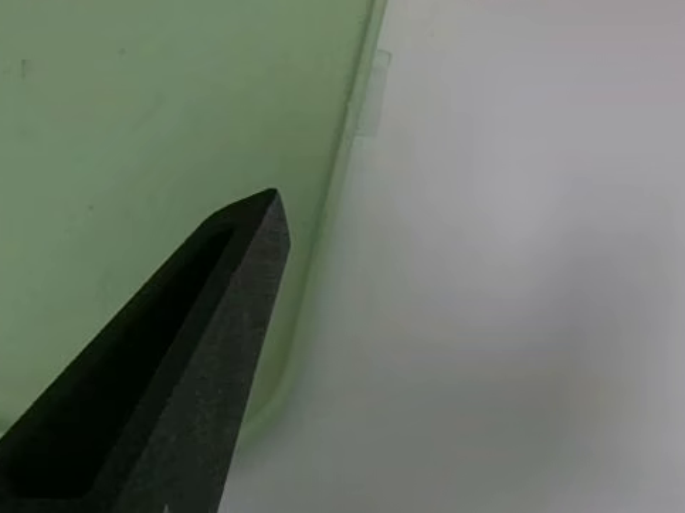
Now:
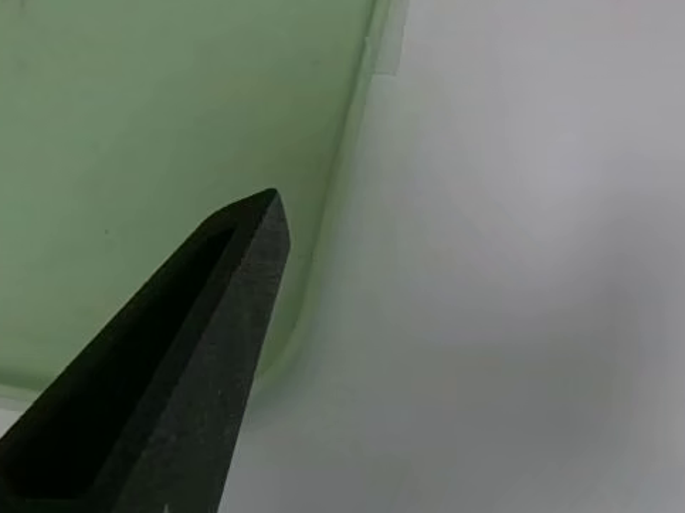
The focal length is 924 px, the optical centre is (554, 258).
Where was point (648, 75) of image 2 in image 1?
[612, 130]
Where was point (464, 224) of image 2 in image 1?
[440, 272]
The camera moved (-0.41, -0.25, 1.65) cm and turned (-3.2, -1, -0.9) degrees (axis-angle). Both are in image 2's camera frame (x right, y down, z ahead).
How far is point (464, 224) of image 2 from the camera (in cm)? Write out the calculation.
In image 1: (440, 272)
Lens distortion: small
Corrected for the turn = (440, 272) rotated by (3.2, 1, 0.9) degrees = (456, 219)
Shift in x = 456 − 464 = -8 px, too small to triangulate
Estimated depth ≈ 26.0 cm
